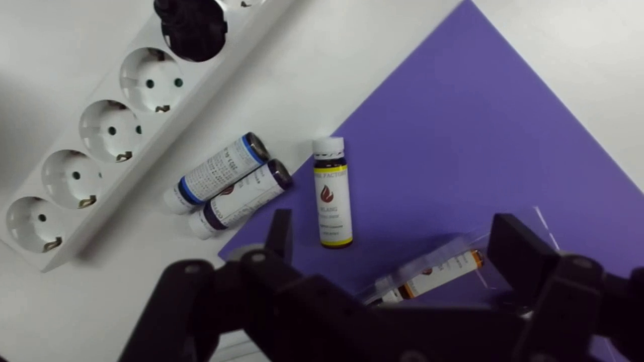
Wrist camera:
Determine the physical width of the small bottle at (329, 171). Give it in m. roughly 0.023 metres
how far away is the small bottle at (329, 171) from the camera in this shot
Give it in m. That's 0.248 metres.
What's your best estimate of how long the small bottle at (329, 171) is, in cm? My estimate is 7.8 centimetres.
